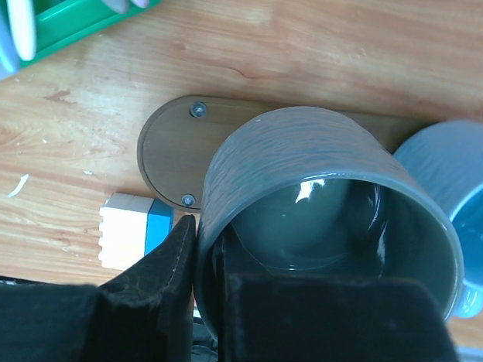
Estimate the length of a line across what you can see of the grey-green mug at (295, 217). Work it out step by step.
Real size ≈ 7.7 cm
Edges: (199, 225), (439, 207)
Size in pixels = √((439 - 199)² + (225 - 207)²) = 241 px
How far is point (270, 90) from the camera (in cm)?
27.8
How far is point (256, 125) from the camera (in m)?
0.149
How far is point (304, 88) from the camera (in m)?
0.277
